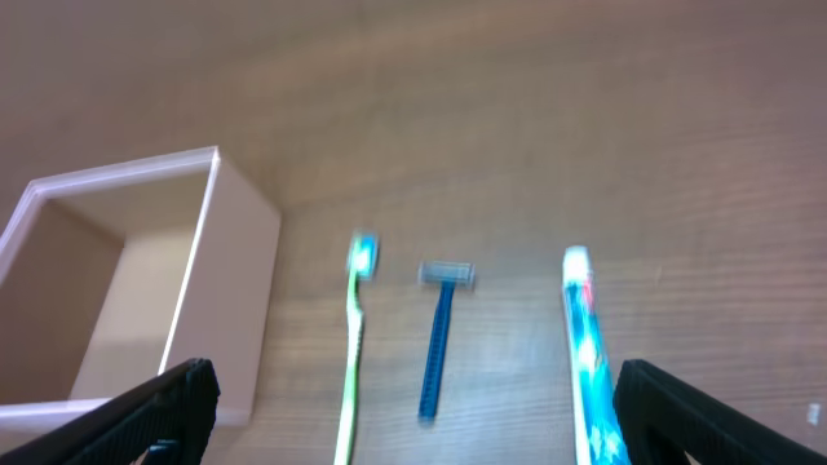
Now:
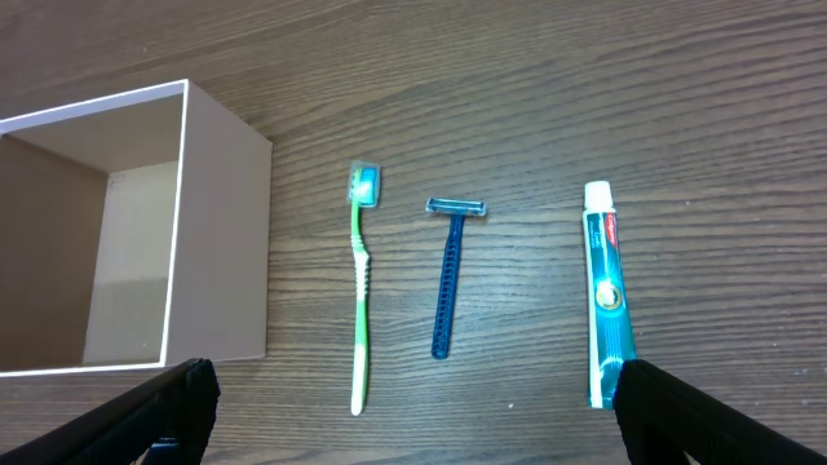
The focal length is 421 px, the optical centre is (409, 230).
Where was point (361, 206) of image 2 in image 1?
[358, 274]
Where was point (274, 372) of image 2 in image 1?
[257, 441]
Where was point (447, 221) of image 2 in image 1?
[438, 291]
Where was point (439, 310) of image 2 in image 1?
[428, 372]
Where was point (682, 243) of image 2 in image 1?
[659, 309]
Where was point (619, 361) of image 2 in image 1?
[605, 425]
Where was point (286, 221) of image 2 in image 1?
[286, 289]
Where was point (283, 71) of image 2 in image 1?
[297, 158]
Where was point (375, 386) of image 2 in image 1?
[359, 456]
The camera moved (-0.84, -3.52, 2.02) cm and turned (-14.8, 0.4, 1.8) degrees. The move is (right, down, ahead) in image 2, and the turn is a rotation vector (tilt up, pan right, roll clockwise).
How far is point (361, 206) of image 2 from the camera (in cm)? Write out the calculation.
In image 1: (358, 274)
Lens distortion: small
Corrected for the turn = (358, 274) rotated by (14.8, -0.4, -1.8) degrees = (354, 166)
Parallax in y = 166 - 206 = -40 px
Pixels from centre = 166 - 230 = -64 px
Depth = (focal length × move down - pixels from centre × move ahead) / parallax = (421 × (-3.52) - (-64) × 2.02) / (-40) = (-1481.92 - (-129.28)) / (-40) = -1352.64 / (-40) = 33.8 cm
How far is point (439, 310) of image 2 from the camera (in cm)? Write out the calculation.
In image 1: (428, 372)
Lens distortion: small
Corrected for the turn = (428, 372) rotated by (14.8, -0.4, -1.8) degrees = (427, 258)
Parallax in y = 258 - 310 = -52 px
Pixels from centre = 258 - 230 = 28 px
Depth = (focal length × move down - pixels from centre × move ahead) / parallax = (421 × (-3.52) - 28 × 2.02) / (-52) = (-1481.92 - 56.56) / (-52) = -1538.48 / (-52) = 29.6 cm
